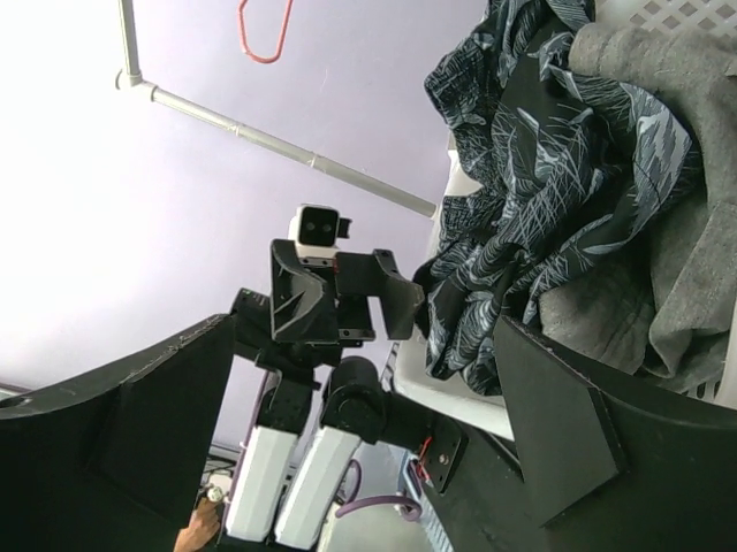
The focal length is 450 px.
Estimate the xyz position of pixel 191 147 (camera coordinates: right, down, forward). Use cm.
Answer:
(-31.6, -22.7, 79.5)

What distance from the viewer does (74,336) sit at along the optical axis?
79.3cm

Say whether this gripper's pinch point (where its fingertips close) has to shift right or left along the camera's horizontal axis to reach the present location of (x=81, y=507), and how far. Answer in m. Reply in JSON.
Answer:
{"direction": "left", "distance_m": 0.045}

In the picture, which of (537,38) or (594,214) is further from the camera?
(537,38)

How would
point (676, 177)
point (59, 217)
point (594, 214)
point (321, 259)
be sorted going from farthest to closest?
point (59, 217), point (321, 259), point (594, 214), point (676, 177)

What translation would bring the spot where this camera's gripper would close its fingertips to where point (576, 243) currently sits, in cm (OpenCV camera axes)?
(10.2, -3.3, 6.6)

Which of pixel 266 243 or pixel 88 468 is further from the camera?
pixel 266 243

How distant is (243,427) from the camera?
83.7cm

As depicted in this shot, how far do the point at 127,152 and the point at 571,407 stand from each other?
0.865 metres

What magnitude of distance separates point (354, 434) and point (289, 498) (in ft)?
0.399

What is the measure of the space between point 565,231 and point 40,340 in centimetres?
89.0

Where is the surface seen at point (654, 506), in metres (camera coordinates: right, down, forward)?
(0.043, 0.035, 0.067)

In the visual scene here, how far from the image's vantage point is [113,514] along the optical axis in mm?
82

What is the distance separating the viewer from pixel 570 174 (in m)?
0.211

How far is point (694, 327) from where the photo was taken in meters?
0.204

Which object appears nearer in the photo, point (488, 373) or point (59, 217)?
point (488, 373)

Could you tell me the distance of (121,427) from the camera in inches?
3.28

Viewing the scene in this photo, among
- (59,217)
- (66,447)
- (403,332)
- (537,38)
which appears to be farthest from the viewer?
(59,217)

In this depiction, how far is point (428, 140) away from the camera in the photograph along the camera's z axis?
2.797 feet

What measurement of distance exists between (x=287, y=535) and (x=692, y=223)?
54.7 cm

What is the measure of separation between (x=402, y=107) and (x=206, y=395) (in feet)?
2.632

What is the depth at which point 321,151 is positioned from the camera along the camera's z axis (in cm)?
82.7

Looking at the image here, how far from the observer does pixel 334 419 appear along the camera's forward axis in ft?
1.669

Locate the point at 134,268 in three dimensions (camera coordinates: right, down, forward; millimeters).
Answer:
(-421, -12, 798)

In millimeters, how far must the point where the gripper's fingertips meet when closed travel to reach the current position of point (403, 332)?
269

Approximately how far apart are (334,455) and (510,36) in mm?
461

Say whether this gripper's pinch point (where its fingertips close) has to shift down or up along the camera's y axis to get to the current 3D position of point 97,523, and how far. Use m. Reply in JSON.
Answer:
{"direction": "down", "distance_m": 0.026}
